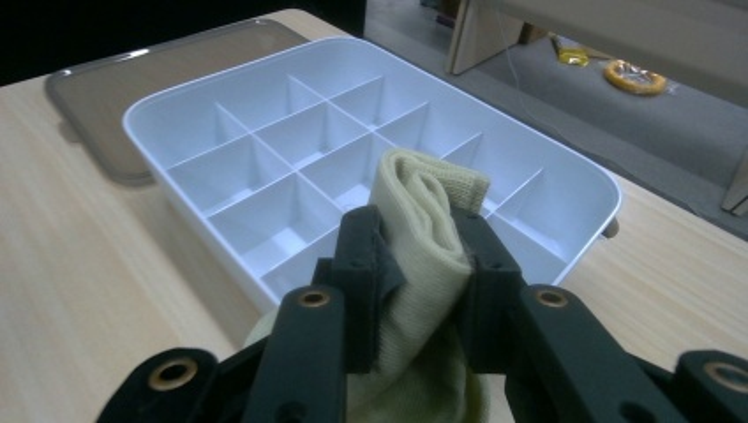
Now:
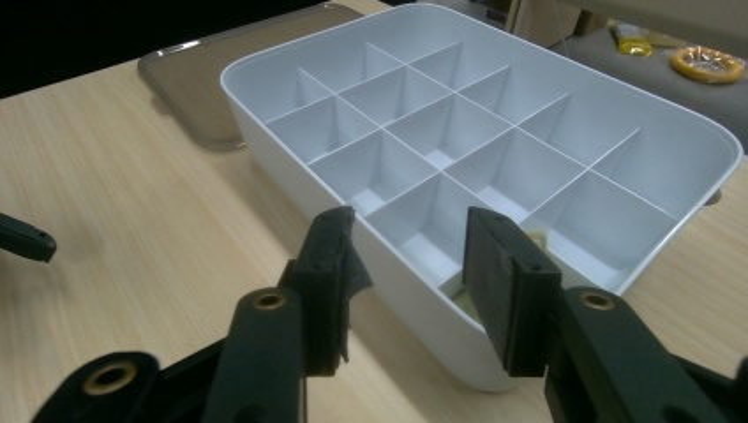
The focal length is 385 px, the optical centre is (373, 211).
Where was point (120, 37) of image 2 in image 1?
[28, 50]
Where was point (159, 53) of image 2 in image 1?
[67, 72]
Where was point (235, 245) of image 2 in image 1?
[143, 294]
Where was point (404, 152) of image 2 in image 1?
[317, 196]
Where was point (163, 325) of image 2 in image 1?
[54, 389]
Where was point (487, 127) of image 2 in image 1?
hidden
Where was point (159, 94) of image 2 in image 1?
[68, 119]
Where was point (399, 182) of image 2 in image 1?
[316, 223]
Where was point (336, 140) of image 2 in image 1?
[257, 177]
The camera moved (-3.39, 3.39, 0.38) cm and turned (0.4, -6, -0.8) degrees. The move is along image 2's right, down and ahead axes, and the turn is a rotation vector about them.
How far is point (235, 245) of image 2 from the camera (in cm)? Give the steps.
In image 1: (143, 294)
Lens distortion: small
Corrected for the turn = (143, 294) rotated by (-0.4, 6, 0.8) degrees = (193, 289)
Disparity in y = 289 - 245 = 44 px
Pixels from centre = 289 - 211 = 78 px
Depth = (focal length · move down - pixels from centre · move ahead) / disparity = (385 · 3.39 - 78 · 0.38) / 44 = (1305.15 - 29.64) / 44 = 1275.51 / 44 = 29.0 cm
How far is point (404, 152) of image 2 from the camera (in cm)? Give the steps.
In image 1: (317, 196)
Lens distortion: small
Corrected for the turn = (317, 196) rotated by (-0.4, 6, 0.8) degrees = (358, 198)
Disparity in x = 358 - 404 = -46 px
Pixels from centre = 358 - 373 = -15 px
Depth = (focal length · move right - pixels from centre · move ahead) / disparity = (385 · (-3.39) - (-15) · 0.38) / (-46) = (-1305.15 - (-5.7)) / (-46) = -1299.45 / (-46) = 28.2 cm
